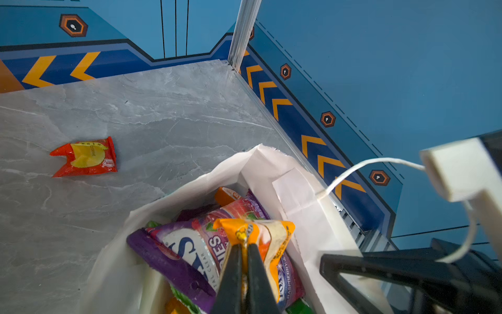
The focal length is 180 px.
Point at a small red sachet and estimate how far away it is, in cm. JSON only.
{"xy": [91, 158], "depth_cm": 33.6}
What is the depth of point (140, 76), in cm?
50.7
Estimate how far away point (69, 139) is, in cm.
36.9
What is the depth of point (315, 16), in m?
0.446
